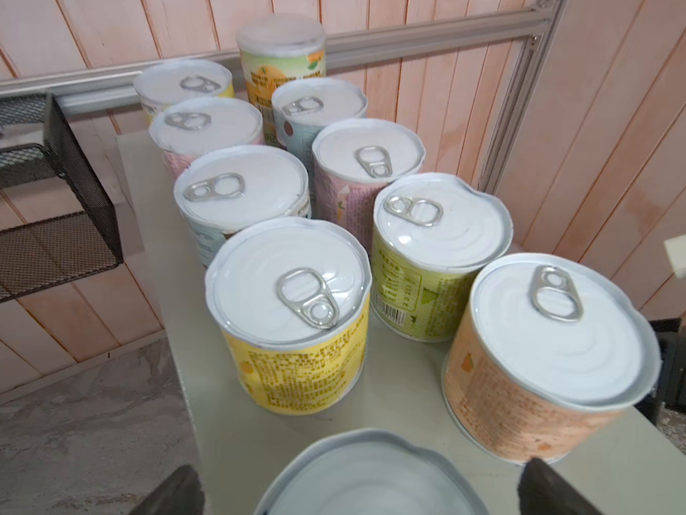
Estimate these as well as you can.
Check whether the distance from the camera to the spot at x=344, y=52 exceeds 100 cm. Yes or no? no
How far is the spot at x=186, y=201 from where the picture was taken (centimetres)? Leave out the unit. 20.3
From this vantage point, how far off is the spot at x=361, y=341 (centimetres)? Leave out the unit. 17.6
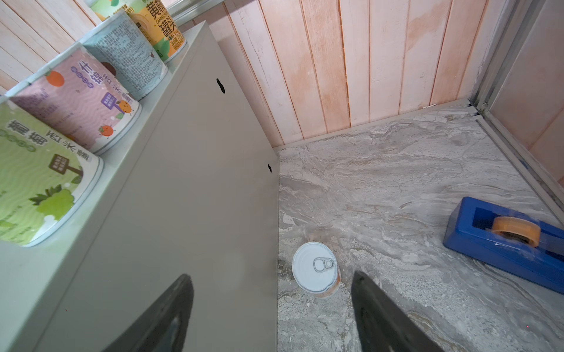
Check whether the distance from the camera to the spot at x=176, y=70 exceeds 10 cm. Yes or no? yes
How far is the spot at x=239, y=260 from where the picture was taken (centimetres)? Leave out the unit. 28.0
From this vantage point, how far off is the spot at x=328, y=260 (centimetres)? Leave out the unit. 32.4
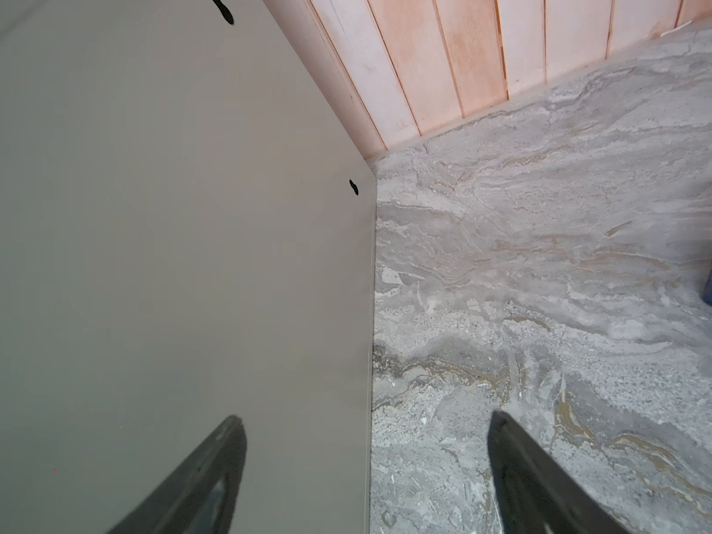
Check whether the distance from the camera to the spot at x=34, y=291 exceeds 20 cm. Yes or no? no
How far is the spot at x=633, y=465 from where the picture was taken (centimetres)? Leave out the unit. 21.4
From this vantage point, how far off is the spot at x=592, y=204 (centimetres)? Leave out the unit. 30.2
